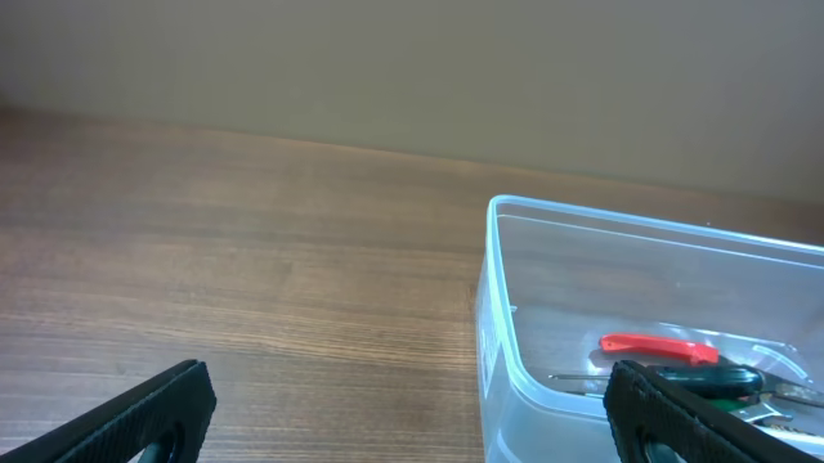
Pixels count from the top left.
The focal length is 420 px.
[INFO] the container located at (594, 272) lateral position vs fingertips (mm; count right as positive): 151
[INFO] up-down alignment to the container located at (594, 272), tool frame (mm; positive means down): 110
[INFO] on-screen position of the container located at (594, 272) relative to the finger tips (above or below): above
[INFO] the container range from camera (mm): 347
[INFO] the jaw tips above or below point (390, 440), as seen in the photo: above
